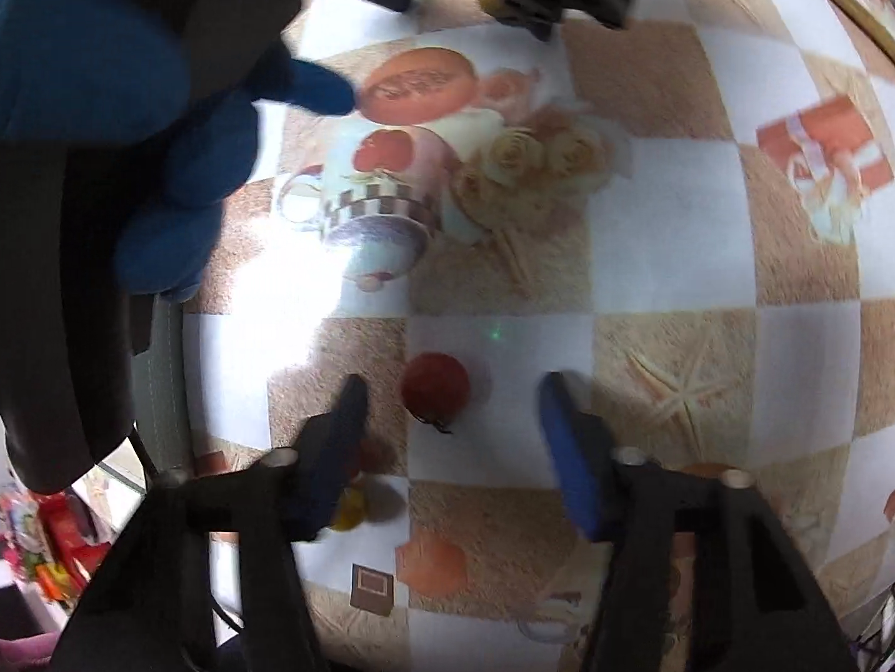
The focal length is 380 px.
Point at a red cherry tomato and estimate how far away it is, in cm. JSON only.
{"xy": [434, 385], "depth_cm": 11.5}
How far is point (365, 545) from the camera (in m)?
0.132
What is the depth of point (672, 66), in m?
0.122
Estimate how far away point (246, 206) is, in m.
0.163
